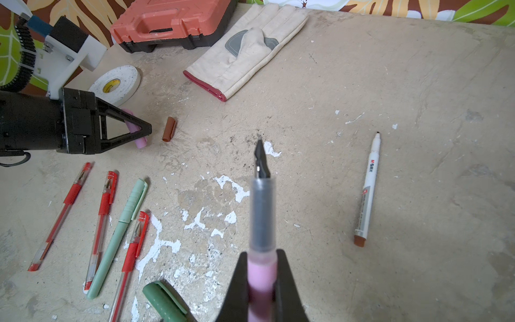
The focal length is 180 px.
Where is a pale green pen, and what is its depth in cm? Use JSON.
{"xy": [129, 212], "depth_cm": 24.2}
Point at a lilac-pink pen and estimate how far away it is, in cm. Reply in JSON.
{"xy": [261, 257], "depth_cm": 6.9}
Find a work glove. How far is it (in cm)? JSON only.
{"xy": [267, 27], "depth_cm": 36.4}
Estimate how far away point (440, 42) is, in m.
0.277
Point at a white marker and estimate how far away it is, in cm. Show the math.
Location: (367, 195)
Edges: (358, 246), (378, 132)
Apparent size = √((378 − 358)² + (246 − 132)²) = 116 px
Real size ≈ 12.9 cm
Depth = focal length × real size ÷ apparent size = 180 × 12.9 ÷ 116 = 20.0 cm
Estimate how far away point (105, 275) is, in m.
0.217
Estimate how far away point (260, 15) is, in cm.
38.3
